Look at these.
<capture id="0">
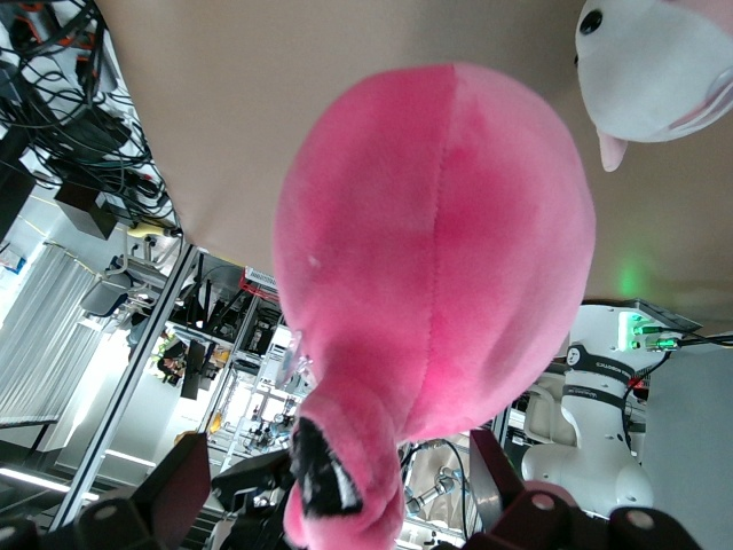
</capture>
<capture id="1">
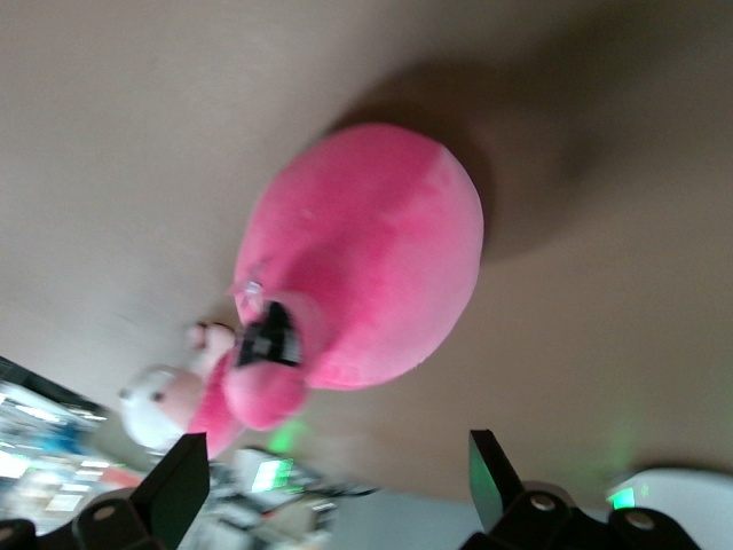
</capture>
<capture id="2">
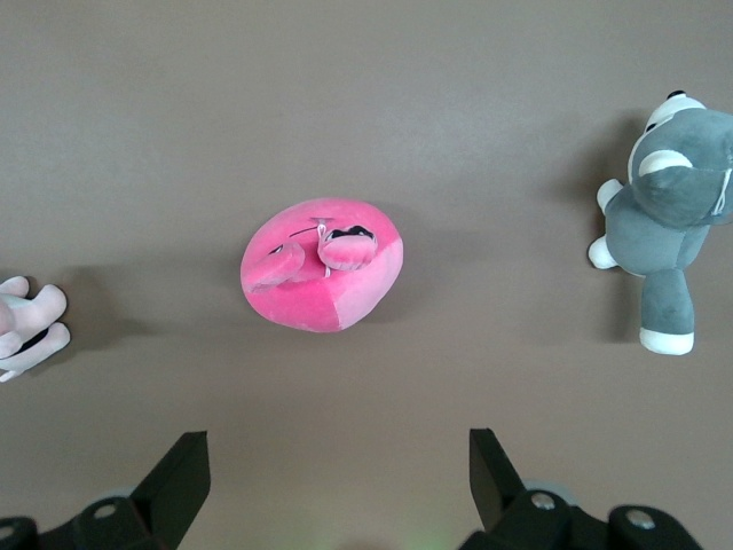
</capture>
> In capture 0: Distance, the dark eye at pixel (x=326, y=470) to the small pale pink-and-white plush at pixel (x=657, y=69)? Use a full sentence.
The straight-line distance between the dark eye at pixel (x=326, y=470) and the small pale pink-and-white plush at pixel (x=657, y=69) is 29.1 cm.
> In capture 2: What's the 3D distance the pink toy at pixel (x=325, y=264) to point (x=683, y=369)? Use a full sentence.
distance from the pink toy at pixel (x=325, y=264) to point (x=683, y=369) is roughly 52.3 cm
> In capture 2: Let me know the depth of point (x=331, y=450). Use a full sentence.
The camera sees point (x=331, y=450) at a depth of 64.4 cm.
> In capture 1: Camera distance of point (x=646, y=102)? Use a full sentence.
The camera is separated from point (x=646, y=102) by 21.8 cm.
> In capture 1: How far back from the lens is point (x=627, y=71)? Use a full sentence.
Point (x=627, y=71) appears at a camera distance of 21.1 cm.
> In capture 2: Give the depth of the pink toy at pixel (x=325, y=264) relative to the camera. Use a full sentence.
From the lens, the pink toy at pixel (x=325, y=264) is about 40.4 cm away.
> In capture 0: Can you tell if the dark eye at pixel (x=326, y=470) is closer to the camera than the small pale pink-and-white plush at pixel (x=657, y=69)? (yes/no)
yes
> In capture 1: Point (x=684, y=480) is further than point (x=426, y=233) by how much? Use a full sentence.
With point (x=426, y=233) set to zero depth, point (x=684, y=480) sits at 26.2 cm.
